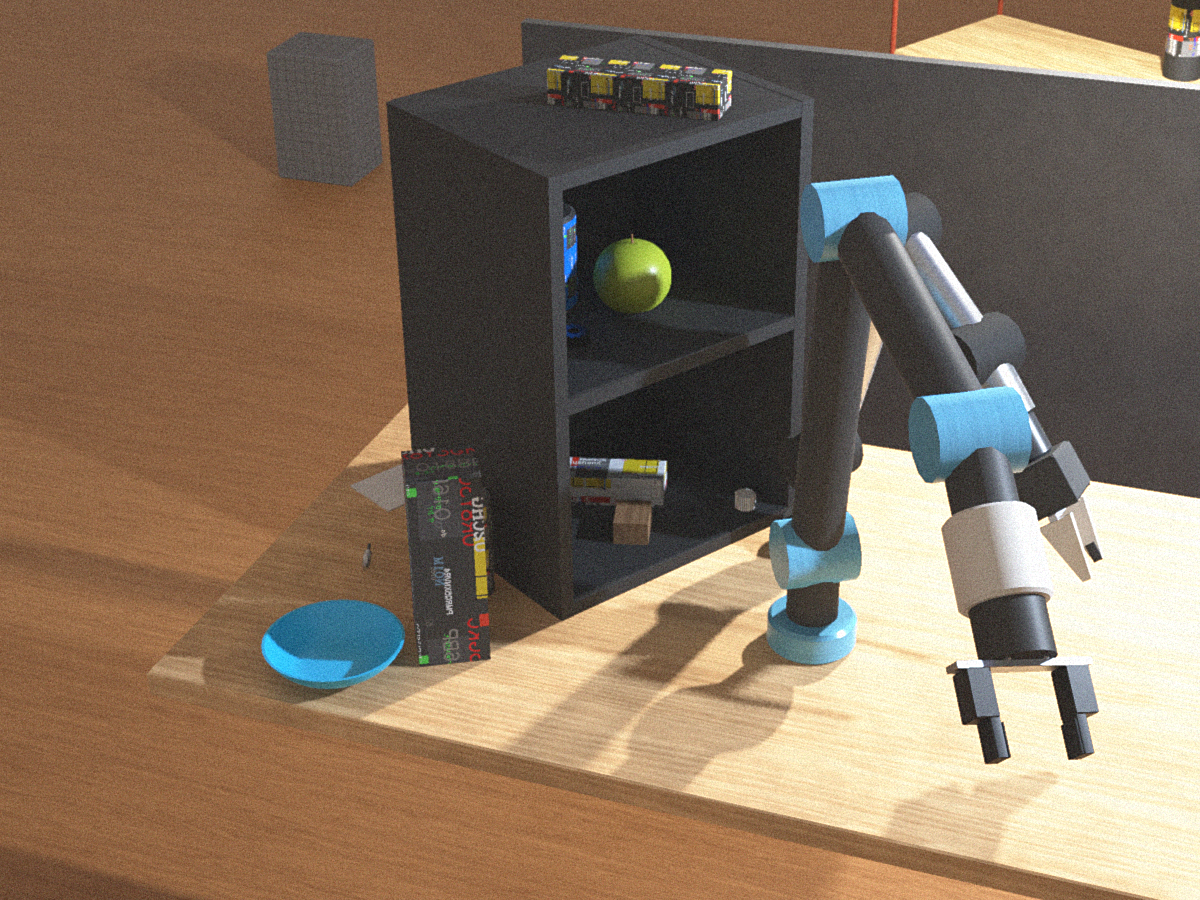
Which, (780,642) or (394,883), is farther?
(394,883)

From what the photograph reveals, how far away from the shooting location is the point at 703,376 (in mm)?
2282

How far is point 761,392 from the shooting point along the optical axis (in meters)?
2.21

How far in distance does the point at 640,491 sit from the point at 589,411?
7.09 inches

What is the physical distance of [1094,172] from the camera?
249.3 centimetres

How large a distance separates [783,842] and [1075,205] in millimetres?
968

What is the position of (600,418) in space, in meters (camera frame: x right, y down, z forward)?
(0.001, -0.038, 2.387)

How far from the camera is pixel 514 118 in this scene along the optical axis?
196.9 cm

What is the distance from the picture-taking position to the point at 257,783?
291.1 centimetres

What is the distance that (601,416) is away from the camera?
2.39 metres

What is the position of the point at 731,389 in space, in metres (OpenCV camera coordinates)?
(0.150, -0.069, 2.247)

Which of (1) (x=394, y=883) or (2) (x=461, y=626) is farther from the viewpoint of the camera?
(1) (x=394, y=883)

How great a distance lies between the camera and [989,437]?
1.53 m

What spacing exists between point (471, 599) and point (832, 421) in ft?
1.34

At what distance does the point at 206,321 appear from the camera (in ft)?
14.07

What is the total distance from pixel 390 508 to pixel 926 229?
0.72 metres

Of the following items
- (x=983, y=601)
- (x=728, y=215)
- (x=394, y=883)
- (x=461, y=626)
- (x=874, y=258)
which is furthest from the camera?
(x=394, y=883)
